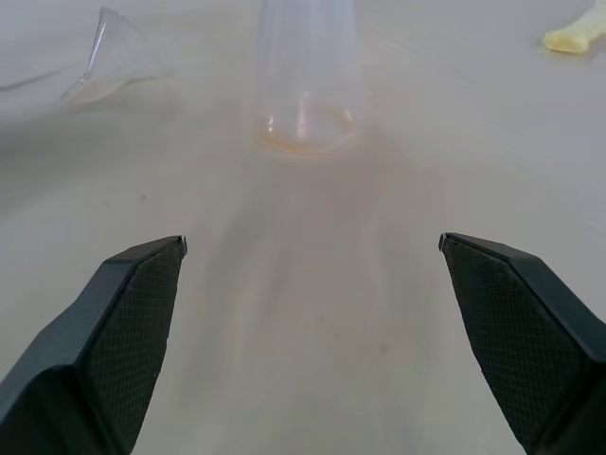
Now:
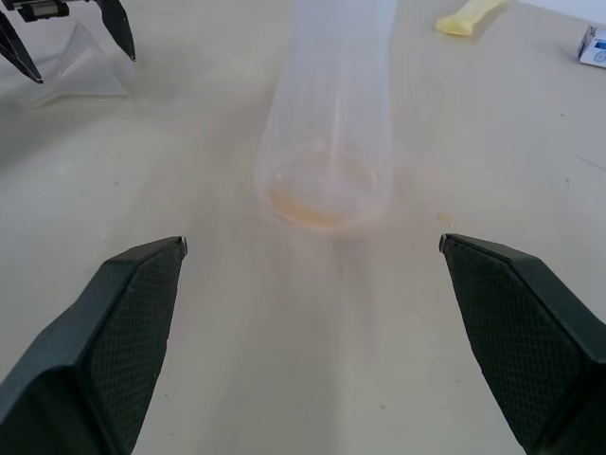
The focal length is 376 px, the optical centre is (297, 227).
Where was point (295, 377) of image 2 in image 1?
out of view
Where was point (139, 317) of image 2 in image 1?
on the gripper
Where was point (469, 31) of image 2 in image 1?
[582, 49]
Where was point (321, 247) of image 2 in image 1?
[359, 306]
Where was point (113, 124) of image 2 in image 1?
[159, 133]
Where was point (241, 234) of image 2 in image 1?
[266, 276]
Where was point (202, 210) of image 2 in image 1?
[227, 240]
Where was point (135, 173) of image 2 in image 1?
[168, 189]
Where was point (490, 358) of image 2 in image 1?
on the gripper
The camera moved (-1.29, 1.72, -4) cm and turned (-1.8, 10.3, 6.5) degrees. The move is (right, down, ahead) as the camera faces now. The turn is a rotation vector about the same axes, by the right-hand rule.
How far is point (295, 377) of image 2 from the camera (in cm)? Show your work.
Same point in image 1: out of view, so can't triangulate
Depth ≈ 15.9 cm
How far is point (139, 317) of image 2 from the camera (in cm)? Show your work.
Same point in image 1: it moves with the camera, so can't triangulate
Depth ≈ 7.1 cm
